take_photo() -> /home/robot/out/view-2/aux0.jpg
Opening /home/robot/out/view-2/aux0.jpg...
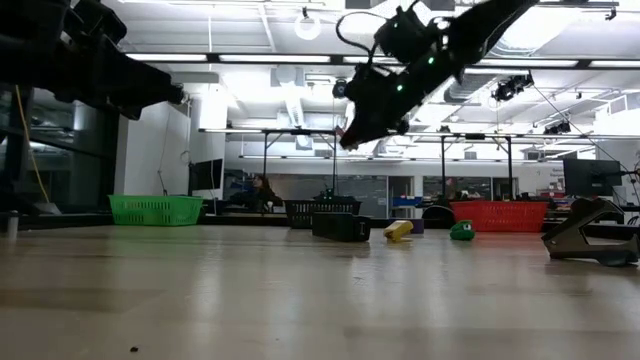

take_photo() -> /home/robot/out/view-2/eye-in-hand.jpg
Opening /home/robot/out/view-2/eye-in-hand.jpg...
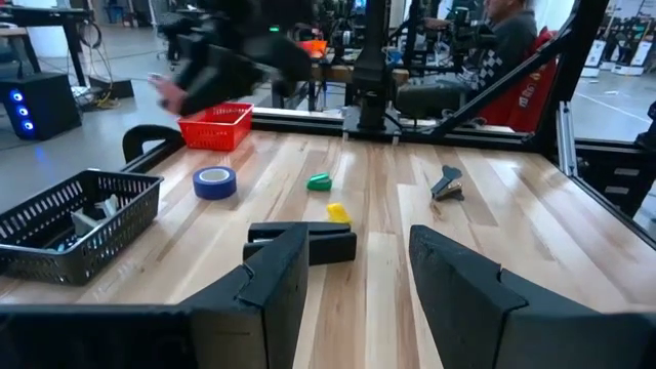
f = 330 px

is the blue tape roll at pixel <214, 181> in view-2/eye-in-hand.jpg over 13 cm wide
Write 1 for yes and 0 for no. 0
